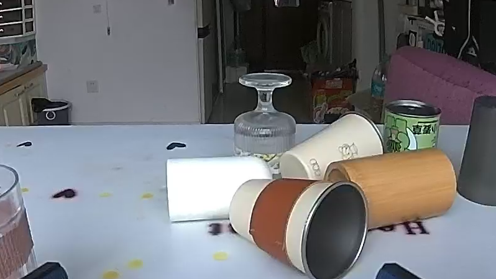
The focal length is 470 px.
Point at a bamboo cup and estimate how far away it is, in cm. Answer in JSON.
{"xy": [400, 187], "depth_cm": 41.3}
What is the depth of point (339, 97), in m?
3.04
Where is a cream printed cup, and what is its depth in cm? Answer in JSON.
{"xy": [332, 147], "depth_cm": 49.3}
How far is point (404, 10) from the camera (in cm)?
216.9
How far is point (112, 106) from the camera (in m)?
3.11
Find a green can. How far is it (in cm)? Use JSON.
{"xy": [413, 125], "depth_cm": 52.3}
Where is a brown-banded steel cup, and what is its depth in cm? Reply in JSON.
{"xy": [301, 225], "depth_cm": 33.6}
